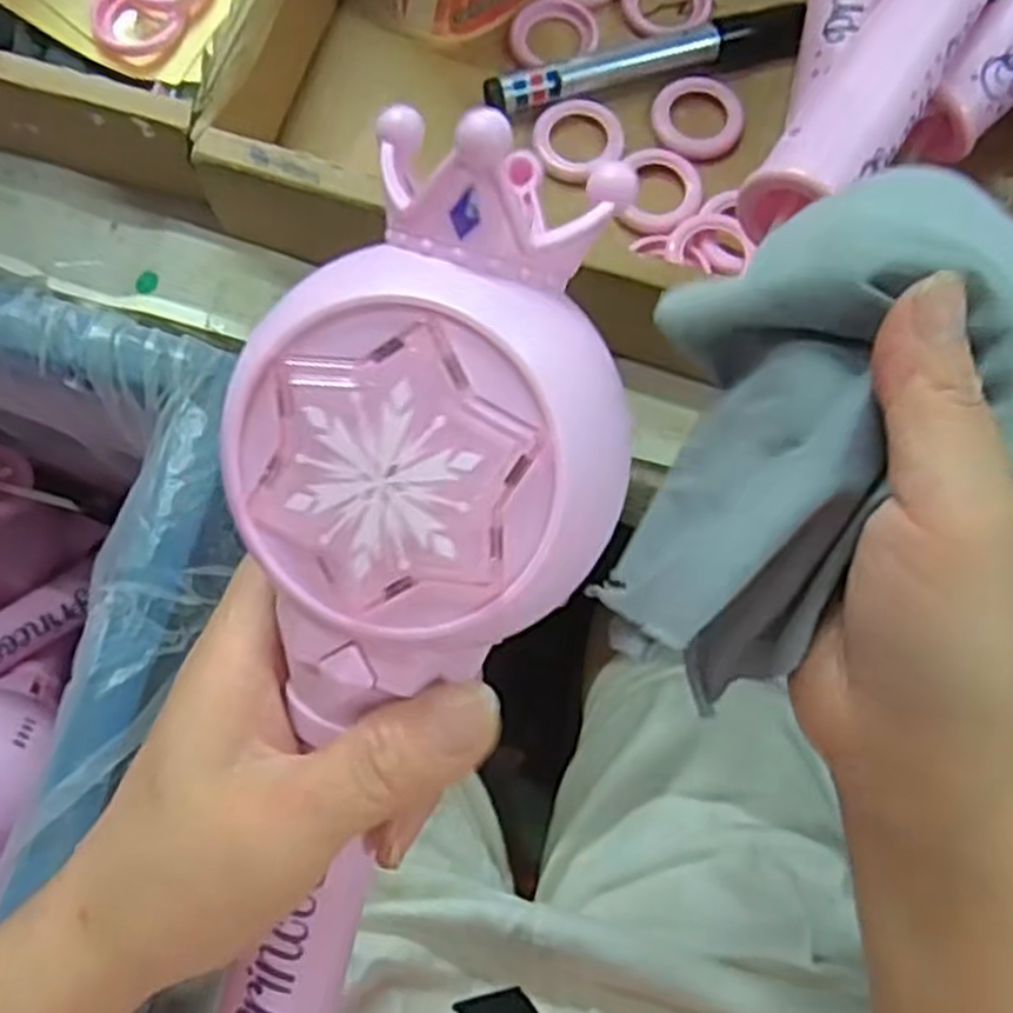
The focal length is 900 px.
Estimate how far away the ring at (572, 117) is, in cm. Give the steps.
Opposite edges: (531, 142), (625, 142)
True span ~ 3.8 cm
Apparent span = 625 - 531 = 94 px
Distance = focal length * true span / apparent span = 900 * 3.8 / 94 = 36.4 cm
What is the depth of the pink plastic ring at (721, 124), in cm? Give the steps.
Opposite edges: (650, 118), (745, 118)
True span ~ 3.9 cm
Apparent span = 745 - 650 = 95 px
Distance = focal length * true span / apparent span = 900 * 3.9 / 95 = 36.9 cm
